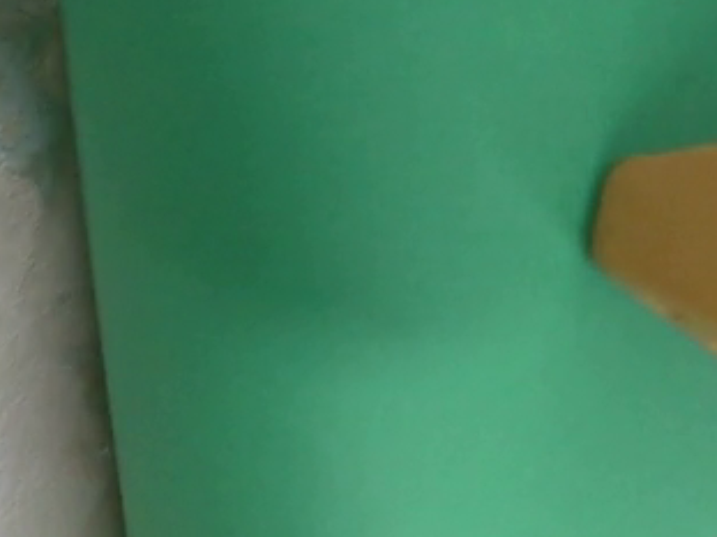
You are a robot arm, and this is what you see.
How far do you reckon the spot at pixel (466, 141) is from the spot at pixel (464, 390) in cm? 3
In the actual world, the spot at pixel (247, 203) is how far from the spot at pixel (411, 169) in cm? 2
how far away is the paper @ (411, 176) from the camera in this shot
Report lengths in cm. 11
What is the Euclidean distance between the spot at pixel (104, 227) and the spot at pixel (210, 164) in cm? 2
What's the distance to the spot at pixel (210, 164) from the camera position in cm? 11
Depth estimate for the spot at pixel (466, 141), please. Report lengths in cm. 11
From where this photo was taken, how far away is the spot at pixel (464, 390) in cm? 12
